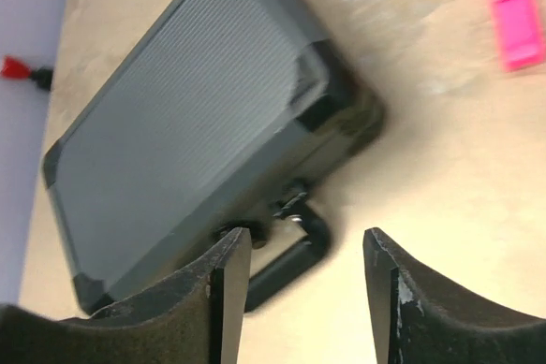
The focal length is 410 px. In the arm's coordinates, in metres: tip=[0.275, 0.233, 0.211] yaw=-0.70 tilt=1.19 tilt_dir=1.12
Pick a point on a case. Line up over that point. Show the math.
Case: pixel (232, 109)
Going straight down, the gripper lands at: (440, 262)
Error right in the image ≈ -0.126 m
Error up in the image ≈ 0.117 m
Image right, in the arm's axes = (cos(yaw), sin(yaw)) = (cos(-0.70), sin(-0.70)) = (0.765, -0.644)
Image up, in the arm's axes = (-sin(yaw), cos(yaw)) = (0.644, 0.765)
Move = error right * image right + error up * image up = -0.126 * (0.765, -0.644) + 0.117 * (0.644, 0.765) = (-0.021, 0.171) m
Target = tip + move = (0.275, 0.233) + (-0.021, 0.171) = (0.254, 0.404) m
Distance to move = sqrt((-0.021)^2 + 0.171^2) = 0.172 m
Lined up before the move (within 0.02 m)? 0.172 >= 0.02, so no
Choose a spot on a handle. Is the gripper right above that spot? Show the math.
Handle: pixel (304, 254)
Going straight down, the gripper lands at: (440, 262)
Error right in the image ≈ -0.111 m
Error up in the image ≈ 0.009 m
Image right, in the arm's axes = (cos(yaw), sin(yaw)) = (cos(-0.70), sin(-0.70)) = (0.765, -0.644)
Image up, in the arm's axes = (-sin(yaw), cos(yaw)) = (0.644, 0.765)
Move = error right * image right + error up * image up = -0.111 * (0.765, -0.644) + 0.009 * (0.644, 0.765) = (-0.079, 0.078) m
Target = tip + move = (0.275, 0.233) + (-0.079, 0.078) = (0.196, 0.311) m
Distance to move = sqrt((-0.079)^2 + 0.078^2) = 0.111 m
Lined up (within 0.02 m)? 0.111 >= 0.02, so no
